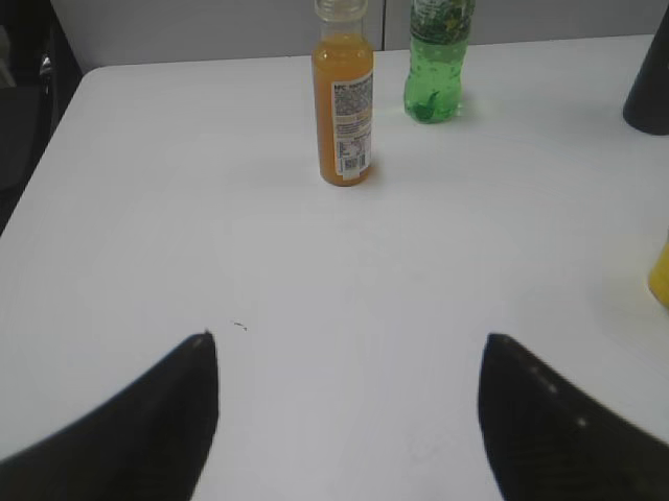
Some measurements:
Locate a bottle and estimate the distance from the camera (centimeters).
(343, 105), 43.5 centimetres
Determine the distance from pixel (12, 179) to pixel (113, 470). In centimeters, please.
62.7
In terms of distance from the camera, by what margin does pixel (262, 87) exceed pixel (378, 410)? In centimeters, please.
27.8
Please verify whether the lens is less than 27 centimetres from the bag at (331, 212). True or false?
Not in this picture.
